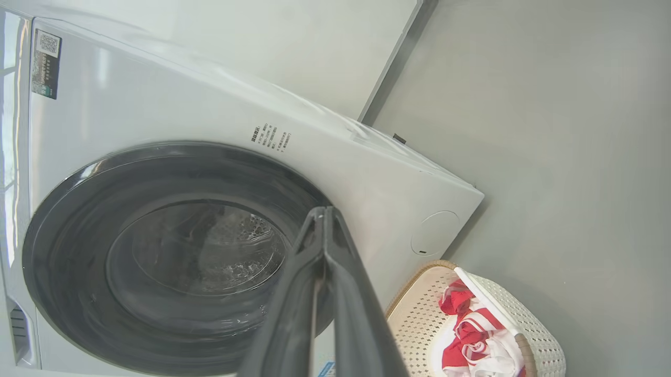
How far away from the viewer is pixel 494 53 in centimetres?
62.4

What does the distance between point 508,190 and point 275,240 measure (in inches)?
18.47

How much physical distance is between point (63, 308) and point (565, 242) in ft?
2.629

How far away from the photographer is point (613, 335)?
12.47 inches

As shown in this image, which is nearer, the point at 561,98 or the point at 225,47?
the point at 561,98

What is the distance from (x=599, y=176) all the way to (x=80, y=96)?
0.713 meters

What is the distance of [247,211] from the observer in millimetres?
436

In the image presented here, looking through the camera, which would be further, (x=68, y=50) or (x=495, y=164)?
(x=495, y=164)

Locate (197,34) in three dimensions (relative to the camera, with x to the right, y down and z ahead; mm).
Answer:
(-451, -568, 824)

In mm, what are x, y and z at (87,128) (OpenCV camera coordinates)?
(-302, -97, 302)

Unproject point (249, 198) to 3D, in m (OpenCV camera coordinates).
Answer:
(-0.129, -0.014, 0.389)

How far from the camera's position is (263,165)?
0.356 meters

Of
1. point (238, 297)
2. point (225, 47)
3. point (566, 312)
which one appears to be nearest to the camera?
point (566, 312)

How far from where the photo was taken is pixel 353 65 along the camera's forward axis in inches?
38.07

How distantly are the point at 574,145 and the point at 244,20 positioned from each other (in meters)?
0.959

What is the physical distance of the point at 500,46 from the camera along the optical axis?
61.3 centimetres

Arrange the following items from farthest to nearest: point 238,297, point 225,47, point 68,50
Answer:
point 225,47 → point 238,297 → point 68,50

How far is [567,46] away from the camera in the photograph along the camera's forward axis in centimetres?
46.5

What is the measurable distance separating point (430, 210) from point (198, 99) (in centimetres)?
43.5

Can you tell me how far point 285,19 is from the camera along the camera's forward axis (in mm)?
848

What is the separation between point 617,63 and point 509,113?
18.5 centimetres

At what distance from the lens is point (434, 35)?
0.881 metres

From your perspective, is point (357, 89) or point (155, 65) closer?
point (155, 65)
